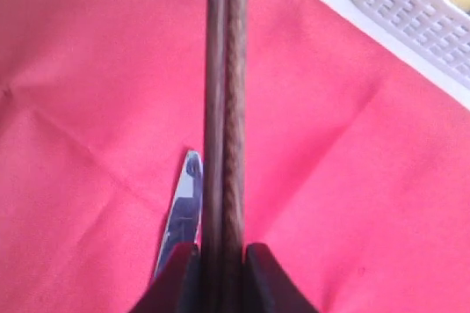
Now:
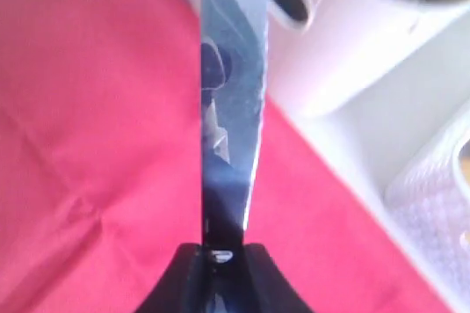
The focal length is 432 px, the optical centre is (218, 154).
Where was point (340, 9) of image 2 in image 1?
out of view
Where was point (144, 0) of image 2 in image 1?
out of view
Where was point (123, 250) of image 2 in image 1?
[46, 116]
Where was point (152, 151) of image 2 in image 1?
out of view
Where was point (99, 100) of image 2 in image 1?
out of view
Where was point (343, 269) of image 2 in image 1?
[310, 81]
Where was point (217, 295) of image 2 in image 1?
moved
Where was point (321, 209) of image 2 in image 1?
[272, 17]
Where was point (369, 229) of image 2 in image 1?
[334, 27]
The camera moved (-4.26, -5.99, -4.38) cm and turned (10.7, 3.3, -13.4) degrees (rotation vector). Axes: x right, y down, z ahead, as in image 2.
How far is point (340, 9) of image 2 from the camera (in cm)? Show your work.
Same point in image 1: out of view, so can't triangulate
Depth: about 18.8 cm
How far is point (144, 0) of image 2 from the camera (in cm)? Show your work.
Same point in image 1: out of view, so can't triangulate
Depth: about 31.2 cm
